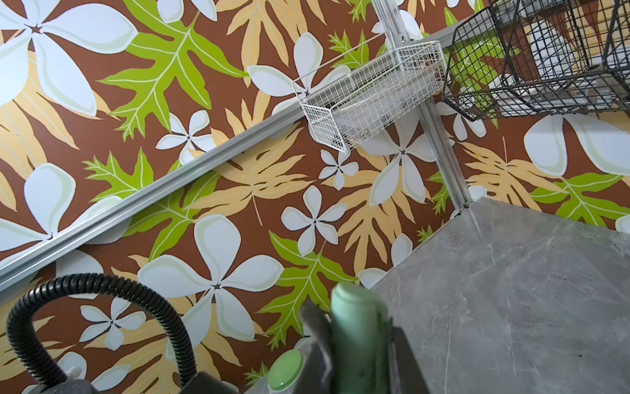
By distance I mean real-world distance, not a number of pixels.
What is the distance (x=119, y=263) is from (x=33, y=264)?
0.11 meters

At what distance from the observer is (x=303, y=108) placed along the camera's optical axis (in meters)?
0.65

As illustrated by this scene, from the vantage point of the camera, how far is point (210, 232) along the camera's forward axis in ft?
2.19

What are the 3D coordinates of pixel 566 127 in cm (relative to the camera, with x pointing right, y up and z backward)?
(41.6, 10.6, -46.3)

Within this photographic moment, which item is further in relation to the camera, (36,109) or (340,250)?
(340,250)

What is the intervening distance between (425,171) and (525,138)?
10.80 inches

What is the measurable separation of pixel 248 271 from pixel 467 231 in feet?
1.60

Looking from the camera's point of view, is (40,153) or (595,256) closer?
(595,256)

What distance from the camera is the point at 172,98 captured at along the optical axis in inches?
23.88

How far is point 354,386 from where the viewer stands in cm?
8.7

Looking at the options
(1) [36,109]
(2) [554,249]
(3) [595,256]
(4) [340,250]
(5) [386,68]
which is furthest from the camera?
(4) [340,250]

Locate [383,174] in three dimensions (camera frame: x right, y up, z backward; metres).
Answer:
(0.172, 0.054, -0.760)

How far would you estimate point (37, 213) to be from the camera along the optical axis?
585mm

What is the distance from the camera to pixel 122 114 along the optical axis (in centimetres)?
58.9

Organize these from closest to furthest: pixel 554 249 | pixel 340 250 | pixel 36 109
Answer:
pixel 554 249, pixel 36 109, pixel 340 250

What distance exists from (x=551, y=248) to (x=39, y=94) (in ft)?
2.93

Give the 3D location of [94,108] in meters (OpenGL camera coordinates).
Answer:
(-0.369, 0.144, -0.577)

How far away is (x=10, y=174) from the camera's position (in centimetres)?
56.4

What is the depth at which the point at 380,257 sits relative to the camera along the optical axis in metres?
0.80

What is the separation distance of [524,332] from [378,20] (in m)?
0.64

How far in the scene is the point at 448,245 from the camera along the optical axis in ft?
2.25

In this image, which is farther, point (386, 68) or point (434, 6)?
point (386, 68)

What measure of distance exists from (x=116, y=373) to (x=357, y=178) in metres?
0.58
